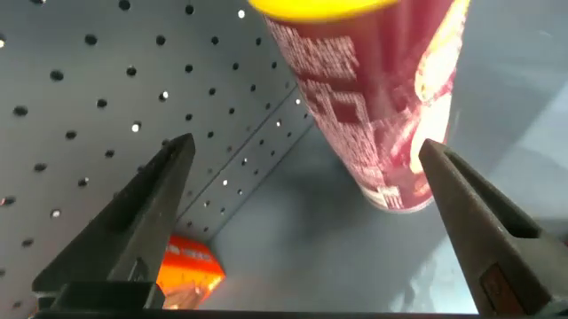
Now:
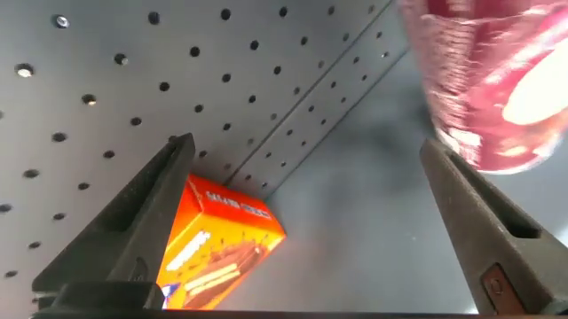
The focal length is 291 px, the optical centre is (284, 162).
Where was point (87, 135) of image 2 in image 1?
[35, 196]
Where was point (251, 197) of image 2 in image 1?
[194, 240]
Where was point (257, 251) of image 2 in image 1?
[198, 291]
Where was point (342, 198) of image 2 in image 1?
[273, 239]
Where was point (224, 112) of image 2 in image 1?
hidden
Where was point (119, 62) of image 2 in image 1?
[69, 136]
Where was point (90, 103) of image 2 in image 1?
[41, 170]
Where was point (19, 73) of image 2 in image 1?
out of view
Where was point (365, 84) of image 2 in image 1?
[290, 140]
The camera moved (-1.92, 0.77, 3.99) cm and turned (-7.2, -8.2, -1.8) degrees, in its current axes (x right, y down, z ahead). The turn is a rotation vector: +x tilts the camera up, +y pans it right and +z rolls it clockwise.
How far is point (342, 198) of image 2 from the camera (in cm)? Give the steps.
Match in image 1: (273, 239)
Lens distortion: small
With the camera's turn undone = (273, 239) rotated by (7.2, 8.2, 1.8) degrees = (313, 201)
Parallax in x = 313 − 342 = -29 px
Pixels from centre = 313 − 284 = 29 px
Depth = (focal length × move right − pixels from centre × move ahead) / parallax = (291 × (-1.92) − 29 × 3.99) / (-29) = (-558.72 − 115.71) / (-29) = -674.43 / (-29) = 23.3 cm
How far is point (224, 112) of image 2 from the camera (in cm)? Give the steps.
Match in image 1: hidden, so can't triangulate
Depth ≈ 18.4 cm
